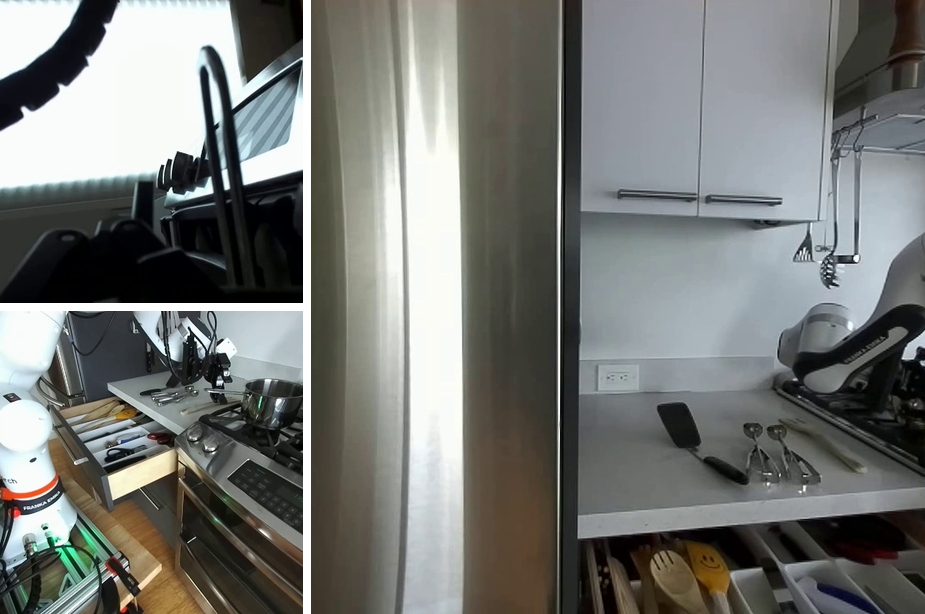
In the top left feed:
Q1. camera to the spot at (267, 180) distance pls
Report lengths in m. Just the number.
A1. 0.36

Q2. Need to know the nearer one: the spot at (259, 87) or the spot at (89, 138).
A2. spot at (259, 87)

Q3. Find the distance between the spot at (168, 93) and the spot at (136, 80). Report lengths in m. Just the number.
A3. 0.16

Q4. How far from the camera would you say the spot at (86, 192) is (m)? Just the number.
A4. 1.64

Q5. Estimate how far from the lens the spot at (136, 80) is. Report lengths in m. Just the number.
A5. 1.82

